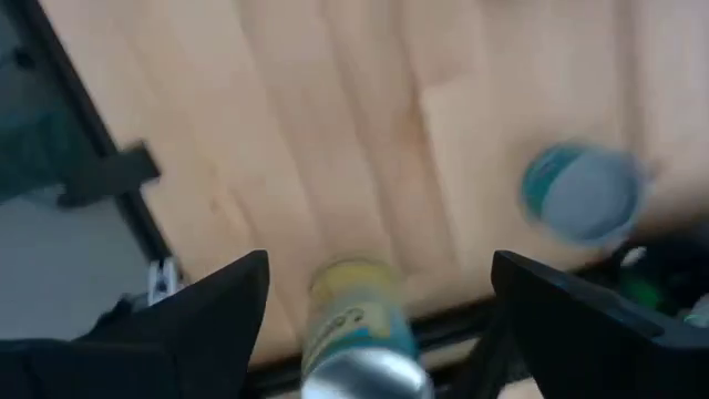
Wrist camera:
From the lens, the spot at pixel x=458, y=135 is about 240 mm away.
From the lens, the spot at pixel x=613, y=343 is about 65 mm away.
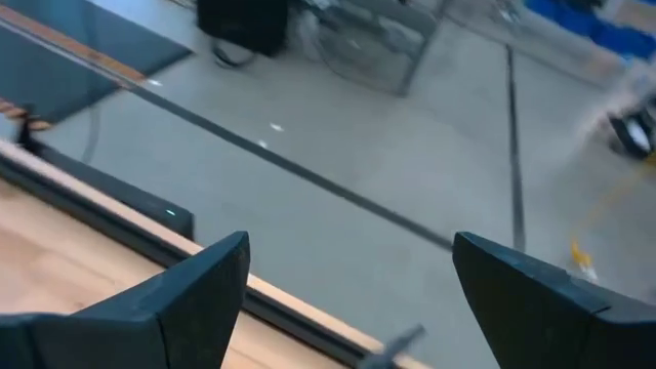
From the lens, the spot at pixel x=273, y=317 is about 349 mm away.
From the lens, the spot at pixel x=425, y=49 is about 2361 mm away.
